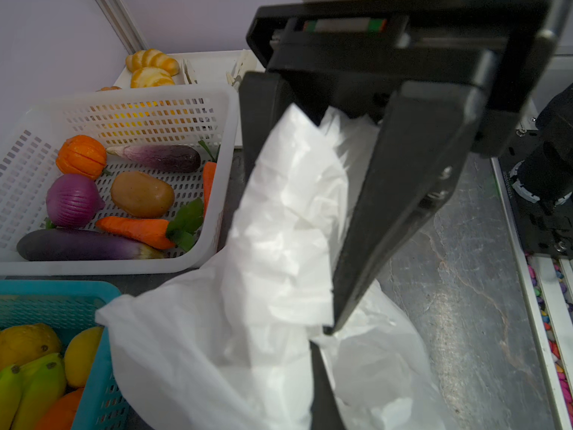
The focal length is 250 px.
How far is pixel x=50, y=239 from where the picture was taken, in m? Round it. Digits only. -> 0.35
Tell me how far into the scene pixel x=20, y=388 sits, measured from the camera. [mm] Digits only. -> 241
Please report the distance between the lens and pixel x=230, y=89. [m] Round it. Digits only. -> 0.36
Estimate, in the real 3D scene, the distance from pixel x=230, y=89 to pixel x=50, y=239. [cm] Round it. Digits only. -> 31
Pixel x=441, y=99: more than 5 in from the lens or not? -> nope
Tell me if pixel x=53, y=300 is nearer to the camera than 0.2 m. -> nope
